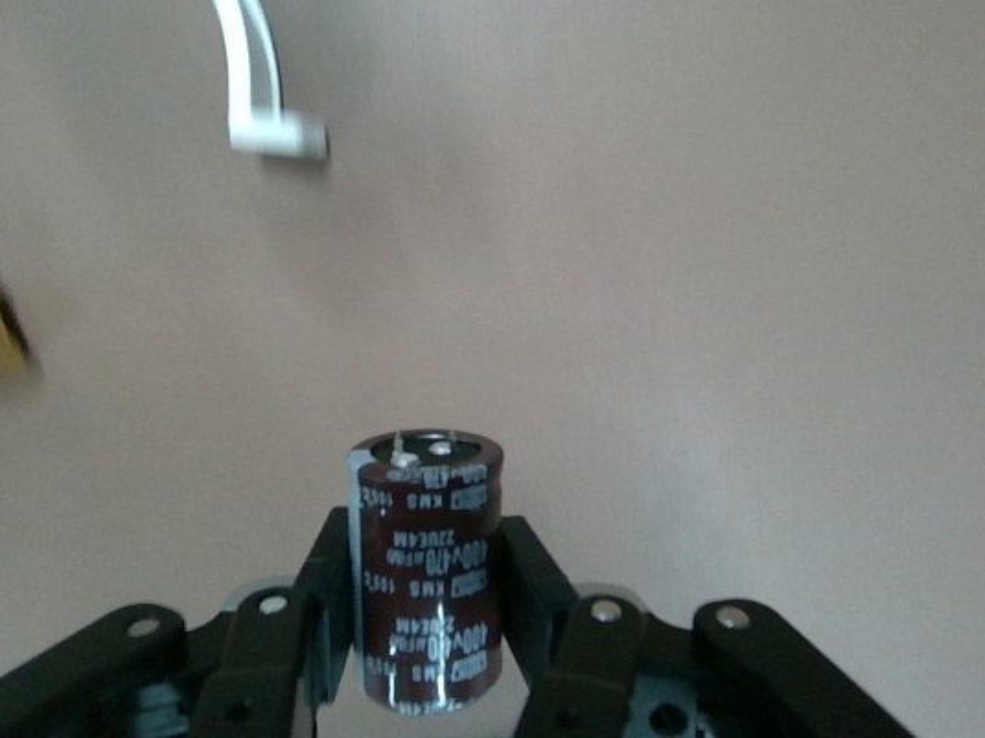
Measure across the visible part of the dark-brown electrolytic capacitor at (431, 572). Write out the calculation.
True span ≈ 2.7 cm
Opposite edges: (352, 572), (494, 572)
Apparent span = 494 − 352 = 142 px
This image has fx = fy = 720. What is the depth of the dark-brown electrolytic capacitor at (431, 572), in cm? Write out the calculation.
Distance from the camera = focal length × true span ÷ apparent span = 720 × 2.7 ÷ 142 = 13.7 cm
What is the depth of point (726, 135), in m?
0.253
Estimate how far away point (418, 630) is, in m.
0.128
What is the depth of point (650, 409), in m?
0.268
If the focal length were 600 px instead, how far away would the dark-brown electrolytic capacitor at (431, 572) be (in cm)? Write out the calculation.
Distance from the camera = focal length × true span ÷ apparent span = 600 × 2.7 ÷ 142 = 11.4 cm
